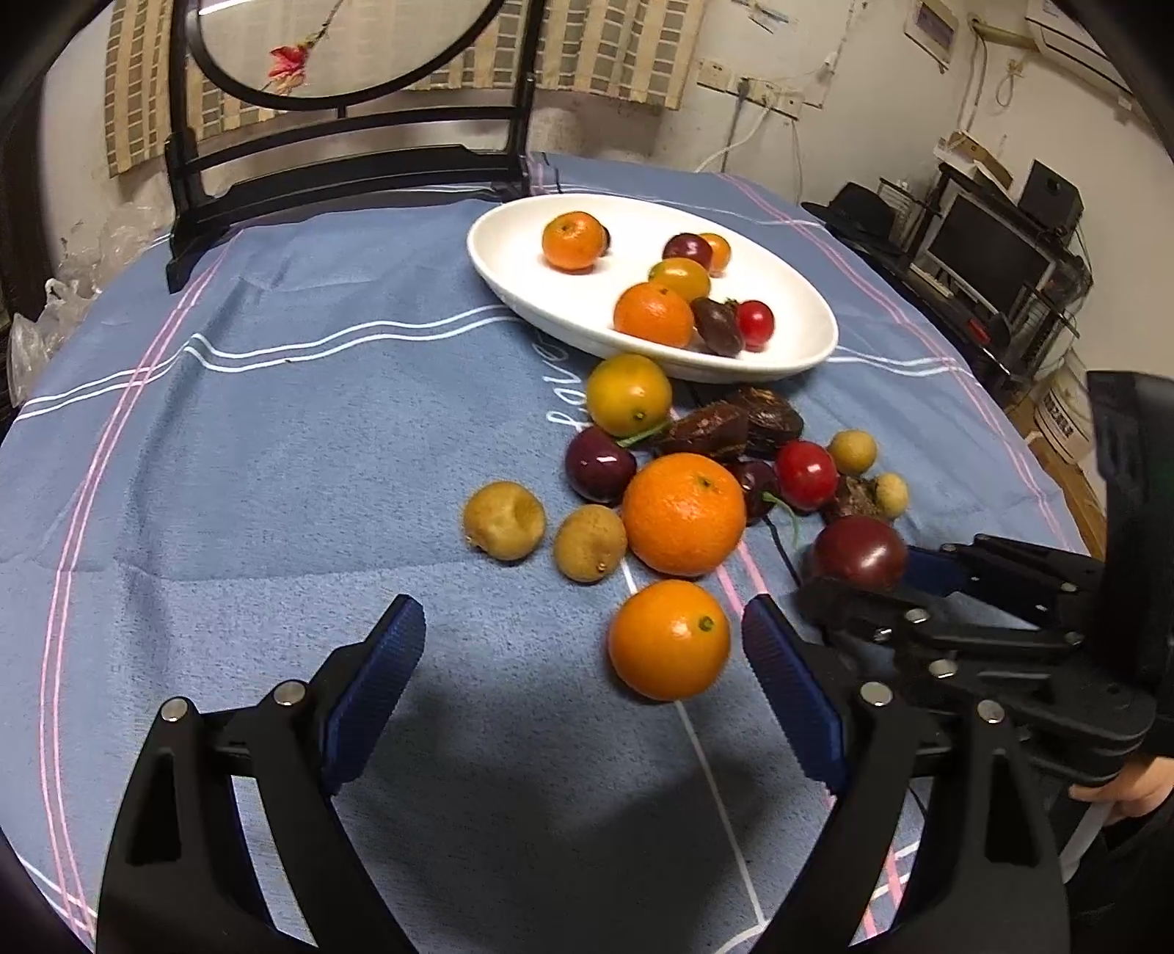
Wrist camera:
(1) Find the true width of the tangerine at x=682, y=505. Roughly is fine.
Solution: 4 cm
